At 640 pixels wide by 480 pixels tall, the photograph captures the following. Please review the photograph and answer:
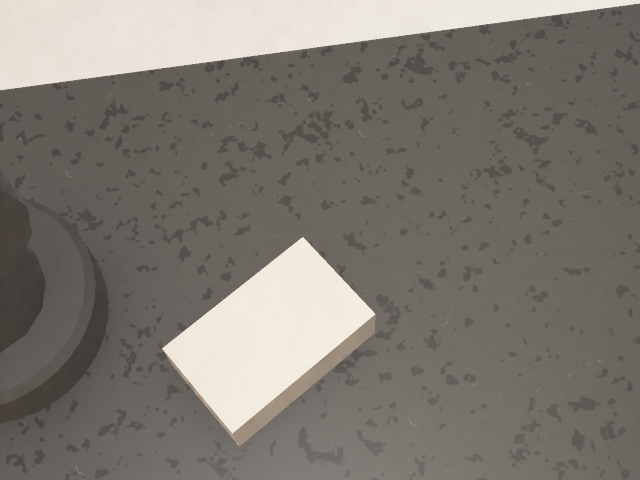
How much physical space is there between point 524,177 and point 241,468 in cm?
20.8

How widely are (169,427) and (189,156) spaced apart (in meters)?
0.15

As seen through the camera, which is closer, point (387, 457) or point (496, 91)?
point (387, 457)

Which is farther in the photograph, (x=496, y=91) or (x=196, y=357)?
(x=496, y=91)

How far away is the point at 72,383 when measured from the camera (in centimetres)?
47.5

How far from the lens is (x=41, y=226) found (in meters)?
0.48

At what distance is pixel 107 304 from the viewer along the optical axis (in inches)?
19.38

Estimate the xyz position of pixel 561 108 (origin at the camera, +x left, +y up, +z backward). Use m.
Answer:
(-0.130, 0.071, -0.535)

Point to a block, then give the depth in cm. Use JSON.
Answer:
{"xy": [271, 340], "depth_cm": 45.9}

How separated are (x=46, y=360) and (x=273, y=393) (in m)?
0.10

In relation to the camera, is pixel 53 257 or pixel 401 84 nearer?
pixel 53 257

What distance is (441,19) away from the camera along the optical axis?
1319 millimetres

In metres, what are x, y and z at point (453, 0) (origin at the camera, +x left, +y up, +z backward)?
(-0.179, 0.321, -1.331)

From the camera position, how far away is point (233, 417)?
44.5 cm

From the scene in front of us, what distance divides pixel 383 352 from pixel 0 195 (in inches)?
8.36

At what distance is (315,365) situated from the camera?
45.5 cm

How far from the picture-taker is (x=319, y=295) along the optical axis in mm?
467

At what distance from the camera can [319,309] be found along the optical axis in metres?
0.46
